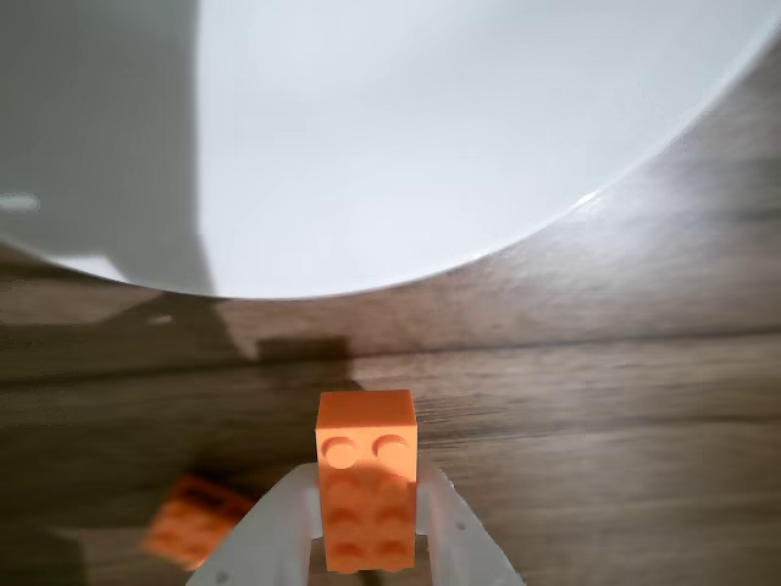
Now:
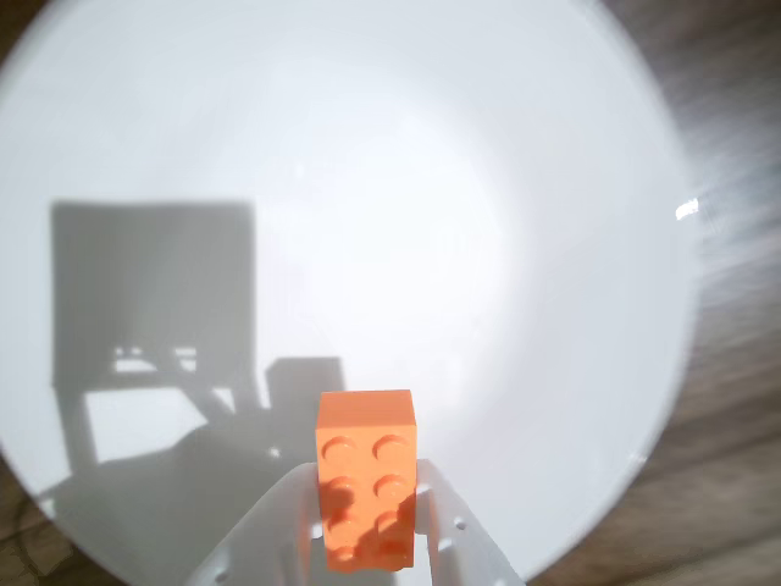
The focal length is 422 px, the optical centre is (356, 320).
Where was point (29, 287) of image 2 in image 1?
out of view
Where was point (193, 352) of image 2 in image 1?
out of view
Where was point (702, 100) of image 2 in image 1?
out of view
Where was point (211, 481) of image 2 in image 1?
[33, 102]
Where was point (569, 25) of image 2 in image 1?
out of view
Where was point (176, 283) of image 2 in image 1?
out of view
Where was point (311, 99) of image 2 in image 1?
out of view
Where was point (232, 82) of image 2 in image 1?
out of view
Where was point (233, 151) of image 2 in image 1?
out of view
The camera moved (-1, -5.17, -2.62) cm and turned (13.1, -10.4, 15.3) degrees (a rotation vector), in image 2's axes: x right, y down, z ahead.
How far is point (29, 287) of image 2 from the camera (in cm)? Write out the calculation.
Match in image 1: out of view, so can't triangulate
Depth ≈ 12.4 cm
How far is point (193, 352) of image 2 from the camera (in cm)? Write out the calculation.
Match in image 1: out of view, so can't triangulate
Depth ≈ 13.1 cm
